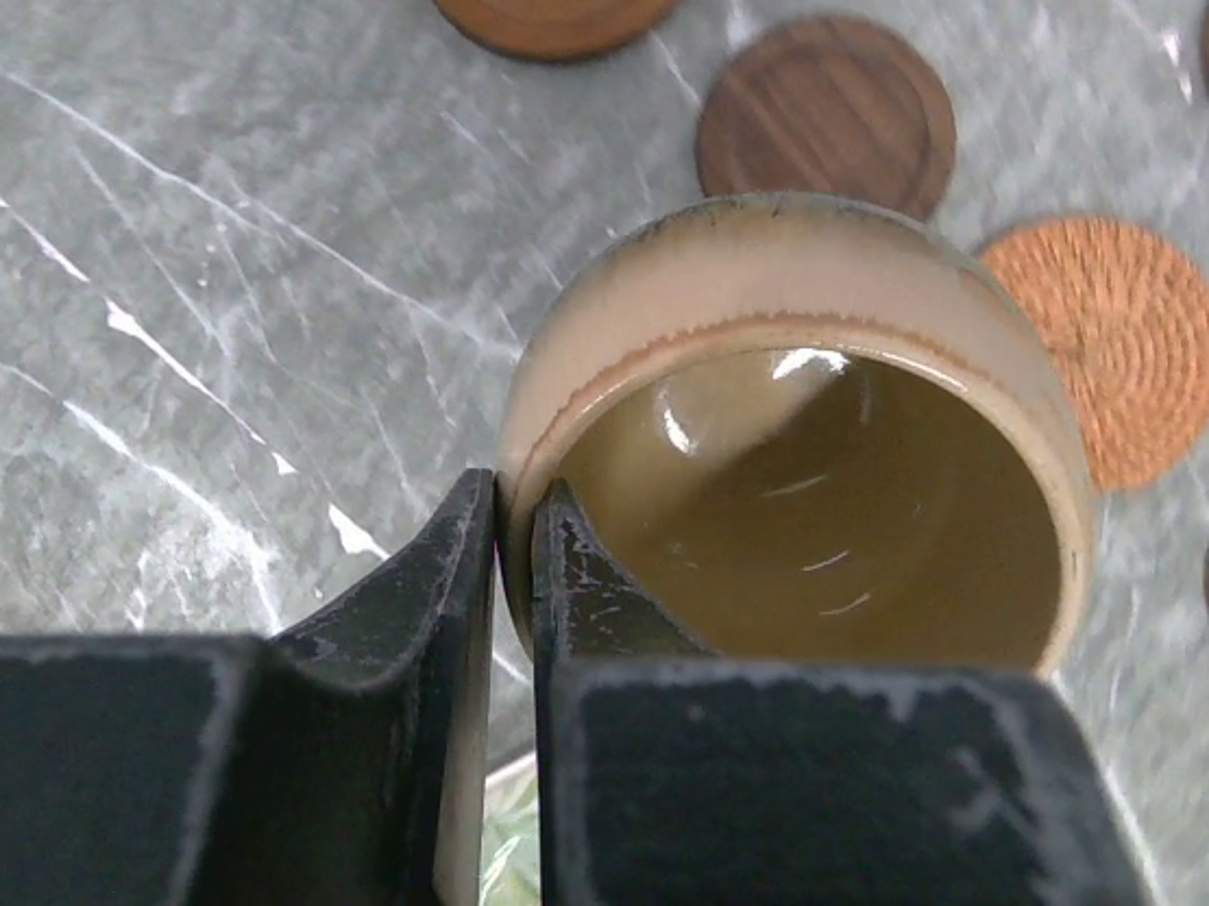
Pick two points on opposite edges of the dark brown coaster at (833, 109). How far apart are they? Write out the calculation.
True size ≈ 8.5 cm
Edge pixels: (709, 97), (952, 125)
Size in the image = √((952 - 709)² + (125 - 97)²) = 245 px
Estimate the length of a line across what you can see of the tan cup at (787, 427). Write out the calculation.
True size ≈ 8.7 cm
Edge pixels: (506, 413), (1080, 442)
Size in the image = √((1080 - 506)² + (442 - 413)²) = 575 px
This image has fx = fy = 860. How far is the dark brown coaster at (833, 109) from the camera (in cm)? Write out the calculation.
Distance = focal length · true size / size in the image = 860 · 8.5 / 245 = 29.8 cm
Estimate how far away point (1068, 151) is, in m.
0.298
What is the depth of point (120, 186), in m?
0.324
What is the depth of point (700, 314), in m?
0.121
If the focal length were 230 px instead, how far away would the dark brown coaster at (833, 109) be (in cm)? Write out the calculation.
Distance = focal length · true size / size in the image = 230 · 8.5 / 245 = 8.0 cm
